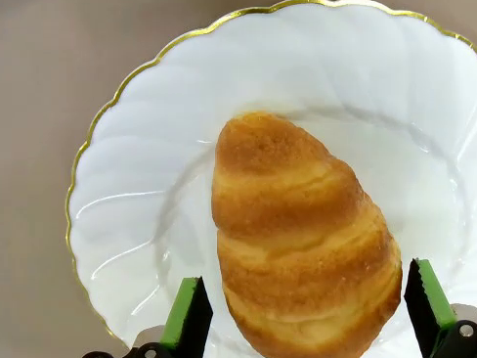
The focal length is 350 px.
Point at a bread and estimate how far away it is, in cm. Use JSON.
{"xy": [309, 252], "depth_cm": 10.7}
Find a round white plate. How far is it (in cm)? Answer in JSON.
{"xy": [396, 92], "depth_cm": 11.5}
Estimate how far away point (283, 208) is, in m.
0.103
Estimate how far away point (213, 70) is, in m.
0.108
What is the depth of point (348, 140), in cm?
12.5
